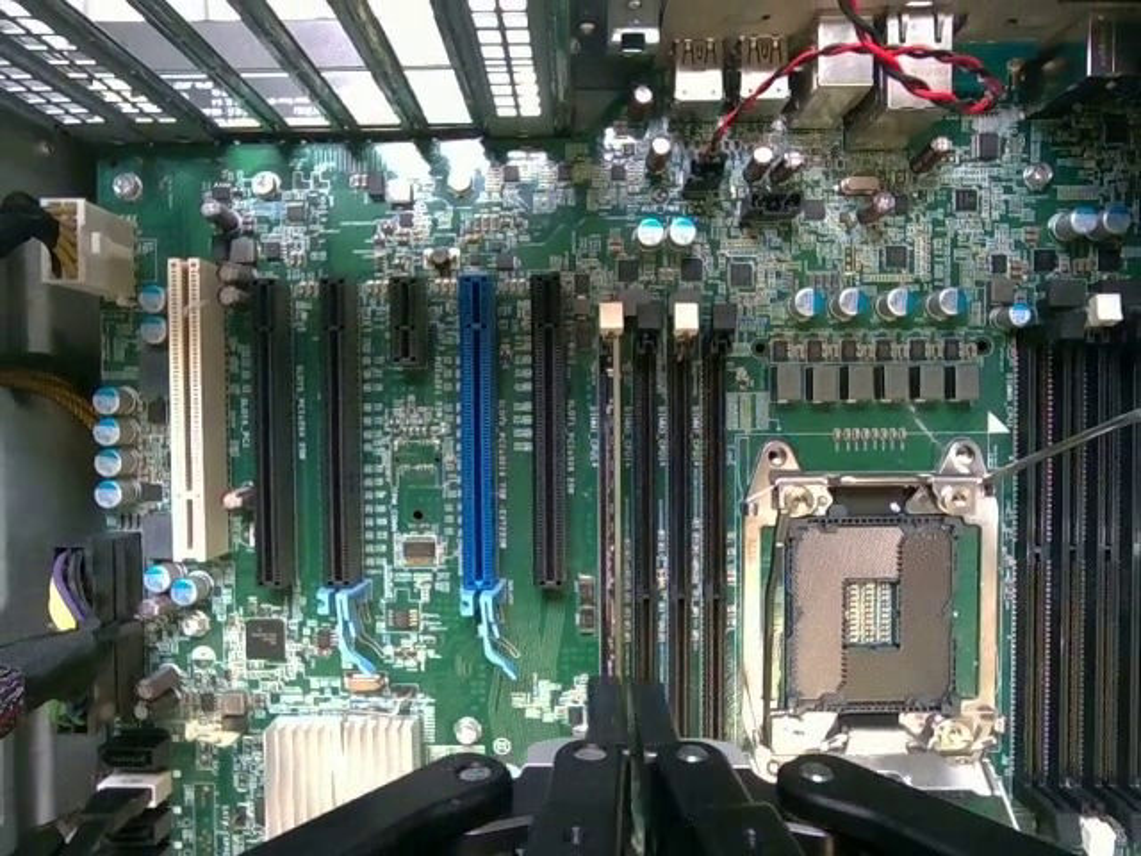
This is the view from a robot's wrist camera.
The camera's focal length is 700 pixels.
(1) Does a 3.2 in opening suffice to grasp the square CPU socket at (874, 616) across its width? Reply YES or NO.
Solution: YES
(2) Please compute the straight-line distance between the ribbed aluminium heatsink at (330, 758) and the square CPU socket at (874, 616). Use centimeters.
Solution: ~16.7 cm
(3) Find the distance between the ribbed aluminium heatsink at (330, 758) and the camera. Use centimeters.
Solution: ~20.6 cm
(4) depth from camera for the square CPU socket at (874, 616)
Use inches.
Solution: ~8.2 in
